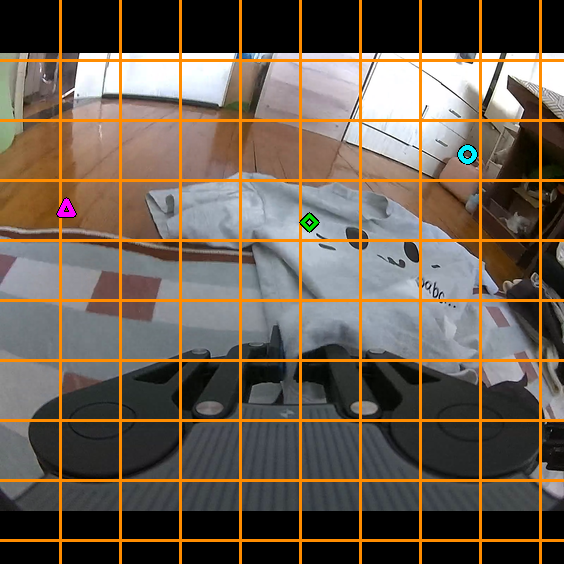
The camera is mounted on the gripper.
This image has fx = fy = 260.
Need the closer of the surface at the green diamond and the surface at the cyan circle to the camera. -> The surface at the green diamond
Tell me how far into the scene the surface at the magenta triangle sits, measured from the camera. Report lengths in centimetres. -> Roughly 29.5 centimeters
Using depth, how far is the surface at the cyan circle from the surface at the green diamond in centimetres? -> Roughly 144.0 centimeters
